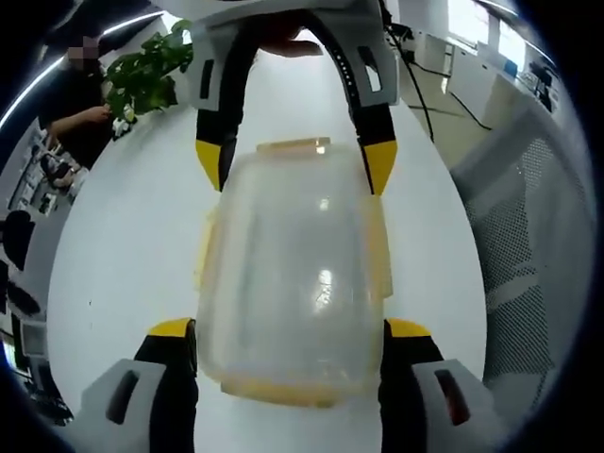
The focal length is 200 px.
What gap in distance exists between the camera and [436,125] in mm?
1338

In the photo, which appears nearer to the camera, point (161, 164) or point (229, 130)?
point (229, 130)

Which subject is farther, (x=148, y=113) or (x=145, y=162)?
(x=148, y=113)

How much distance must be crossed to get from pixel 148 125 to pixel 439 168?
82.1 centimetres

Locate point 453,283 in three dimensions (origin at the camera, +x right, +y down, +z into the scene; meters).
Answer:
(0.147, 0.052, 0.142)

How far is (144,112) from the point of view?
40.2 cm

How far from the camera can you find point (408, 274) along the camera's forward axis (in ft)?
0.518

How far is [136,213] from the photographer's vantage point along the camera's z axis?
0.271m

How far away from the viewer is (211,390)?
0.440 feet

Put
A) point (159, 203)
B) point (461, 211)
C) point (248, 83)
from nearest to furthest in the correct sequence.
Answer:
point (461, 211)
point (159, 203)
point (248, 83)

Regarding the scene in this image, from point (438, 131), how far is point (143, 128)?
6.720ft

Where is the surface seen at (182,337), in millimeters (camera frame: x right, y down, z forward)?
(-56, 53, 75)

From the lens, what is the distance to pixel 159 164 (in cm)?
32.2

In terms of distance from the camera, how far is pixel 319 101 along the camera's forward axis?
30.8 cm

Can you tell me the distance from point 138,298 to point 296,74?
0.571m

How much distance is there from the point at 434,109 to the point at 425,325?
2305 mm

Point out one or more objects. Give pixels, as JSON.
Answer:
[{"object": "lidded clear plastic food container", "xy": [288, 274]}]

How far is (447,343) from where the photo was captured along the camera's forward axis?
119 mm
